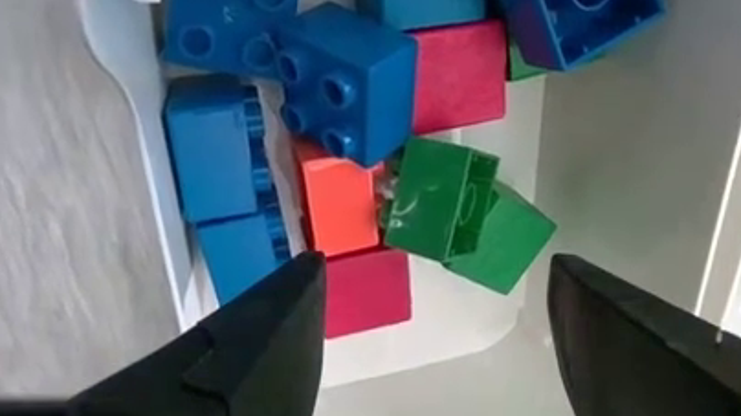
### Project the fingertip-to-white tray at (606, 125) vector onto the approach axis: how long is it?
85 mm

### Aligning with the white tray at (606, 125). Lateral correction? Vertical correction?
Right 58 mm and up 6 mm

